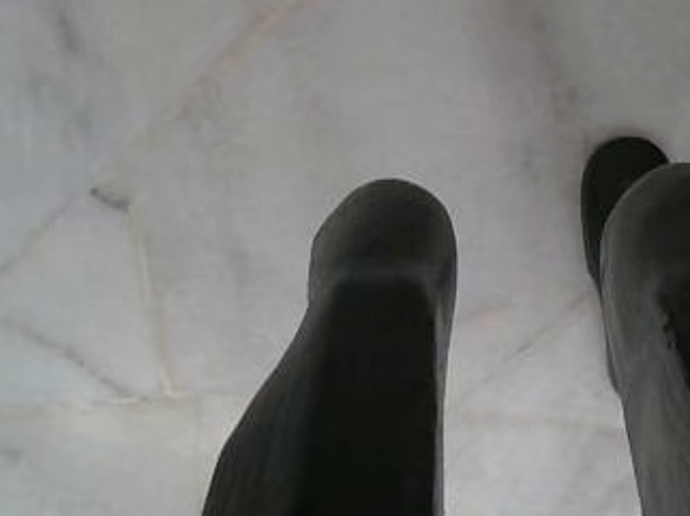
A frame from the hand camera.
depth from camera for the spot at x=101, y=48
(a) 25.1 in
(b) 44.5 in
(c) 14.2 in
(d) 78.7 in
a
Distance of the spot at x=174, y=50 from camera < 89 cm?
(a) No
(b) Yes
b
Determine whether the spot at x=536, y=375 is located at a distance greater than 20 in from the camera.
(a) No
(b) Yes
b
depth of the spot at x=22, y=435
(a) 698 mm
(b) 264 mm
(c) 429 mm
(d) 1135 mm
a
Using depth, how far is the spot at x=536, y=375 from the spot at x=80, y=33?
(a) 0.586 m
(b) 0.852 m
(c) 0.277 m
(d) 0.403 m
d
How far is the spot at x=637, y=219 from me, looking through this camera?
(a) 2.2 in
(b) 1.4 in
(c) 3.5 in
c
